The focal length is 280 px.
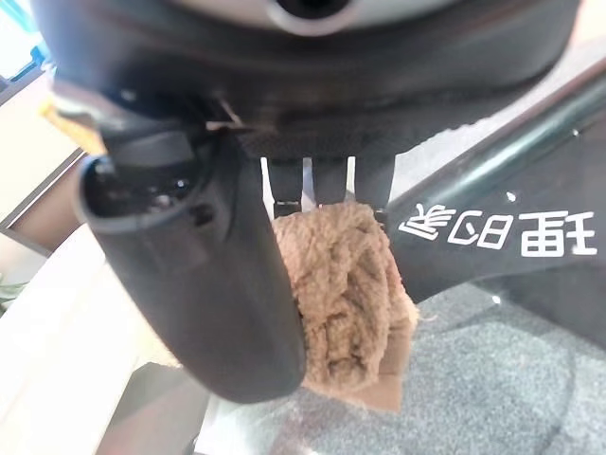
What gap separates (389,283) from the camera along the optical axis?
94 millimetres

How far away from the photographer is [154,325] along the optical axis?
6.1 centimetres

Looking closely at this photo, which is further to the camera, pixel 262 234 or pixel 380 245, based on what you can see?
pixel 380 245

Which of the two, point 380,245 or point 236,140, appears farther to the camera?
point 380,245

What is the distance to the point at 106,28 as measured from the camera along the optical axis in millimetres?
39

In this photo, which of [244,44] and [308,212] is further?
[308,212]

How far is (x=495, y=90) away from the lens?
5.0 centimetres

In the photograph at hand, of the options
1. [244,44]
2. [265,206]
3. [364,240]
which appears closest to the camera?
[244,44]

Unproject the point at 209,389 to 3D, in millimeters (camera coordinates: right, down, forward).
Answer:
(-24, 40, 76)

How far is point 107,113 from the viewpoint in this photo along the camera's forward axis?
1.91 inches

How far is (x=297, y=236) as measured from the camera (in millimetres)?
92

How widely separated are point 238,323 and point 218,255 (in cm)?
1.7

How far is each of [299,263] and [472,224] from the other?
0.113m

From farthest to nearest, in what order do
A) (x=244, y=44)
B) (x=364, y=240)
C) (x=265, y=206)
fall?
(x=364, y=240) > (x=265, y=206) > (x=244, y=44)

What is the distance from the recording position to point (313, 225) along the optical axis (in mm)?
93

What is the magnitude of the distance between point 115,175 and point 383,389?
101mm

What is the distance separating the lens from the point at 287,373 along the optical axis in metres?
0.075

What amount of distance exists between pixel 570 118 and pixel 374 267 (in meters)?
0.182

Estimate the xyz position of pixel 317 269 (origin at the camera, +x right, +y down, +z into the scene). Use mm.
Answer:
(5, 9, 85)

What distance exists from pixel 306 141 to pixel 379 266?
43 mm

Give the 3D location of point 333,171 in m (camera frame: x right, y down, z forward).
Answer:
(0.012, -0.025, 0.108)

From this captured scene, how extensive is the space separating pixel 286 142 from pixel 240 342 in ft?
0.153

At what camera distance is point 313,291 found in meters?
0.083
